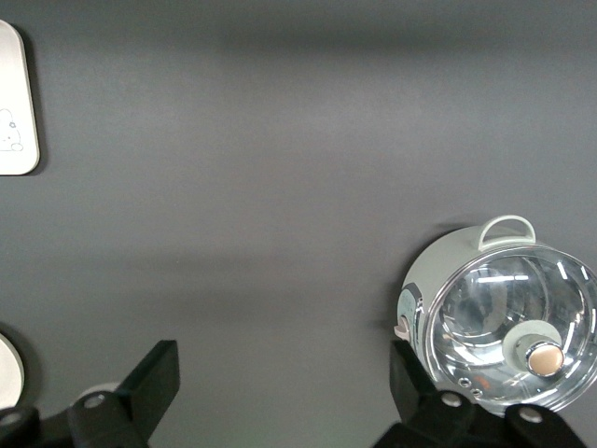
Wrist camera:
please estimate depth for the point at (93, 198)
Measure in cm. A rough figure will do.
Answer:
57 centimeters
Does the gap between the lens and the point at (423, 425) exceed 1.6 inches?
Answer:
Yes
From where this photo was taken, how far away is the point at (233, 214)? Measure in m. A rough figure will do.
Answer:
0.57 meters
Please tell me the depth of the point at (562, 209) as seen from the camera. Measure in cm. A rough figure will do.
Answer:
56 centimeters
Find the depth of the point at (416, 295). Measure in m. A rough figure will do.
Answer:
0.50 meters
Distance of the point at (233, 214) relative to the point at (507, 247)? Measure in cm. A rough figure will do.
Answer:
39 centimeters
